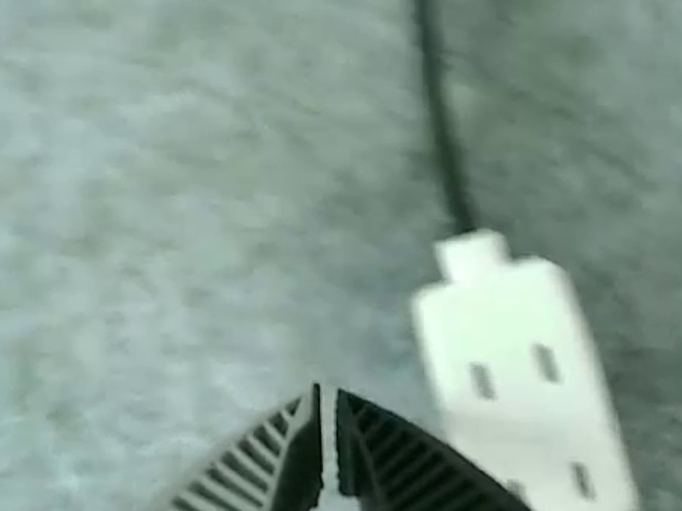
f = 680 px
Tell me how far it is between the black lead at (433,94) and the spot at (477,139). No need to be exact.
13mm

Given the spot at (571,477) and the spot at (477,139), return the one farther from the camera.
the spot at (477,139)

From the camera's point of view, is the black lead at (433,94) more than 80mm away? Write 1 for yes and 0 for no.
1

